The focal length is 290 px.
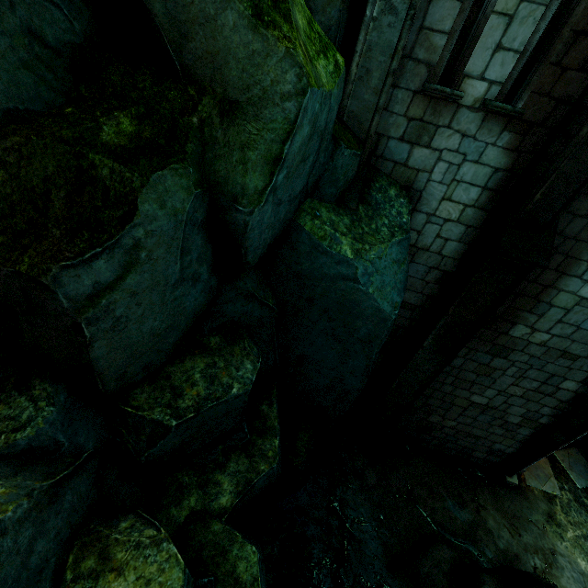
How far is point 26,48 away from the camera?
6.39 feet

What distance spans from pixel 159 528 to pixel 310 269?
331 cm

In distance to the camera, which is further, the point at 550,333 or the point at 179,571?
the point at 550,333

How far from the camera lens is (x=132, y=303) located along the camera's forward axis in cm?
239

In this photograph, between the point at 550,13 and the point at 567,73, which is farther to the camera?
the point at 567,73

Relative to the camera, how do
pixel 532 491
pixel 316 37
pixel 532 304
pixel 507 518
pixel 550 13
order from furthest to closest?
pixel 532 491
pixel 507 518
pixel 532 304
pixel 550 13
pixel 316 37

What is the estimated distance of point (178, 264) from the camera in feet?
8.47

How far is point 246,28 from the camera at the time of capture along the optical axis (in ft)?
7.53

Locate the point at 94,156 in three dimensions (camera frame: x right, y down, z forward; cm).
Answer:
(-137, -94, 202)

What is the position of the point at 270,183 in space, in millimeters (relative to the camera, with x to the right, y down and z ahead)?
(-216, -1022, 2715)

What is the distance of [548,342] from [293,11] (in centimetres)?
760

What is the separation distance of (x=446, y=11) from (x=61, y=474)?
21.0ft

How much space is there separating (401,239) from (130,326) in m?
4.03

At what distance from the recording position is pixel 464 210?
5.24 m

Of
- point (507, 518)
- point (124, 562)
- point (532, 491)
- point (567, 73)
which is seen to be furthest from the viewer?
point (532, 491)

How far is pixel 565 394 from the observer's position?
23.2 ft

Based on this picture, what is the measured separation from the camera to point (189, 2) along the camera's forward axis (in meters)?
2.23

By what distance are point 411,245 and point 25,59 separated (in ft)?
18.5

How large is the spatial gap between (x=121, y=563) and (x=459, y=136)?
637 centimetres

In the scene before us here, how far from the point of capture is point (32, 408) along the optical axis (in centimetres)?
221

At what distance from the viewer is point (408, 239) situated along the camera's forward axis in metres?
4.86

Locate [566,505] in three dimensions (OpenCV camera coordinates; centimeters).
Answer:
(829, 644, 895)

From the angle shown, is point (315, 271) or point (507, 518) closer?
point (315, 271)
